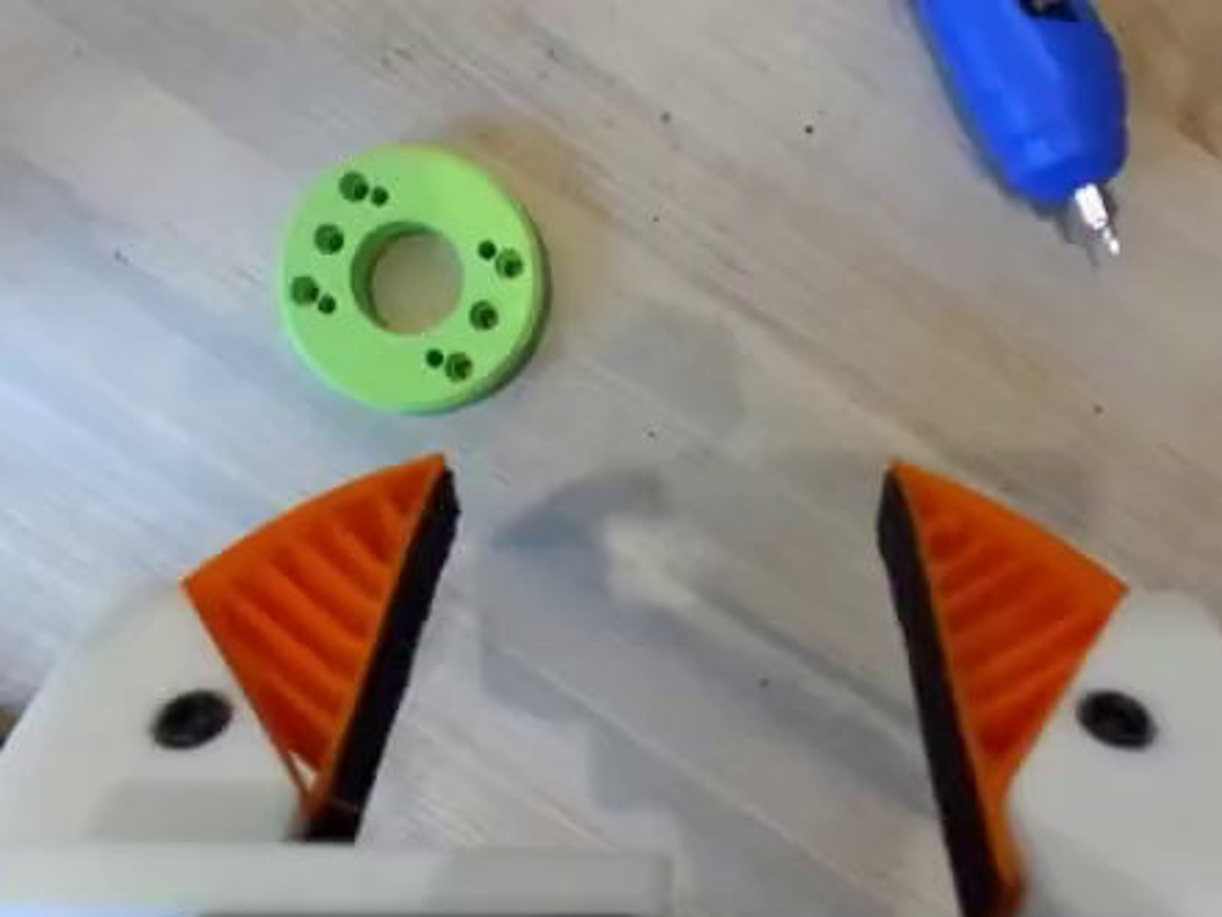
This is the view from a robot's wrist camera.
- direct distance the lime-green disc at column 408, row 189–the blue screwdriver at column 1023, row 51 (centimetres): 20
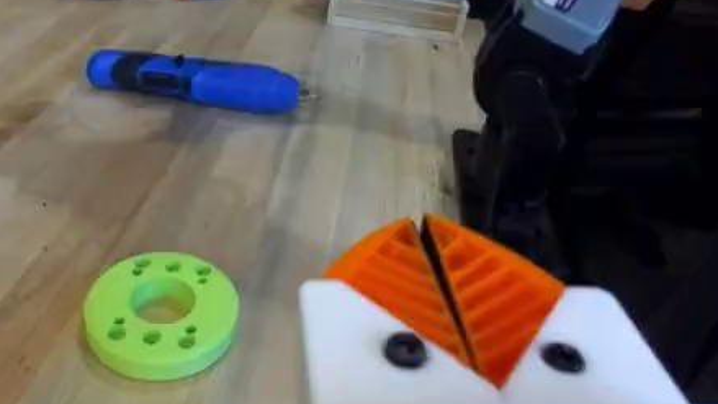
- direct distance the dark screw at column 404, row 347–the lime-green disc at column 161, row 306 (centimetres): 27
